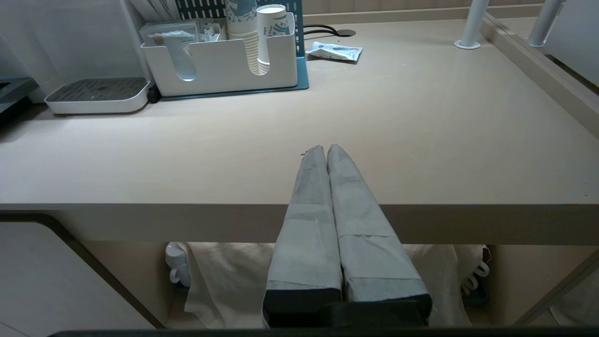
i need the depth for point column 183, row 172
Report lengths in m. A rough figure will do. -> Roughly 0.46 meters
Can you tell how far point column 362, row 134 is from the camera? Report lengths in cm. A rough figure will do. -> Roughly 50 centimeters
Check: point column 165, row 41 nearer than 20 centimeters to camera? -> No
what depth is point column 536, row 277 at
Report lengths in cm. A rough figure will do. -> Roughly 59 centimeters
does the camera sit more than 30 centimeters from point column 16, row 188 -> Yes
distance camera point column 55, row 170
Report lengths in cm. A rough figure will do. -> Roughly 48 centimeters
